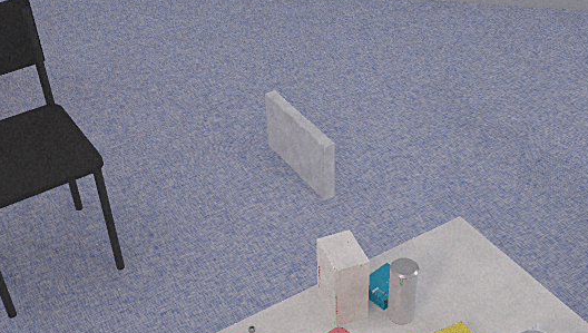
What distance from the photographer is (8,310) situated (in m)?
2.615

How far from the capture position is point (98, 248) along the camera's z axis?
288.3cm

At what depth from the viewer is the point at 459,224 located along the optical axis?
1.764 m

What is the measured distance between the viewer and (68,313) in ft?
8.681

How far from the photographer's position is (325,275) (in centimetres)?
152.3

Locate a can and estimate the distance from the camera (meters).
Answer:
(402,291), 1.485 meters
